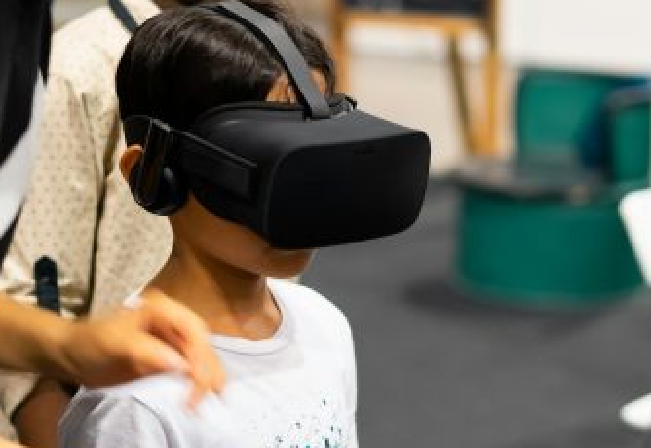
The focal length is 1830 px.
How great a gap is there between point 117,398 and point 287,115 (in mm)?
261

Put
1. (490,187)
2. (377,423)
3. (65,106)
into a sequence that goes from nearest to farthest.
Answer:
1. (65,106)
2. (377,423)
3. (490,187)

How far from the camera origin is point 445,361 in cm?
505

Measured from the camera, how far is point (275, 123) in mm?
1335

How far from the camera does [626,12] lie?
926cm

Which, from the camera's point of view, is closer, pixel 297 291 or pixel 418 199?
pixel 418 199

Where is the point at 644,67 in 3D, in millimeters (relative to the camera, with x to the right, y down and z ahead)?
(1622, -799, 9252)

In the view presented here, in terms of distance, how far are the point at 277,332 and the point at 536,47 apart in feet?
26.8

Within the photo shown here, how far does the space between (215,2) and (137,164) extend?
0.15m

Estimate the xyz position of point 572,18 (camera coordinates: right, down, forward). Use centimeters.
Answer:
(128, -107, 944)

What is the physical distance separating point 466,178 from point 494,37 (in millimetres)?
1770

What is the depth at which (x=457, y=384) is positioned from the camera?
4.85 meters

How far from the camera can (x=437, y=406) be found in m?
4.68

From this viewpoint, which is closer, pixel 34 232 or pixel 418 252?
pixel 34 232

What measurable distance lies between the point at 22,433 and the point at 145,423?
583 millimetres

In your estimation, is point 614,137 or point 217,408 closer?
point 217,408

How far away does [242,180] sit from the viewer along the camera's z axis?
1.32 metres

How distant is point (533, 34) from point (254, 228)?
8.41 meters

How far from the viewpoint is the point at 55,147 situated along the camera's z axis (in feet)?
6.42

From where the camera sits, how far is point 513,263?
5.57 m

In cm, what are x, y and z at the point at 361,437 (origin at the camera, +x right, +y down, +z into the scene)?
(9, 51, 440)

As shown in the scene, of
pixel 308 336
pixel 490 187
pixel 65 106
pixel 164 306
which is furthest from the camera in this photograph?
pixel 490 187

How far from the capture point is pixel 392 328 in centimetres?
535
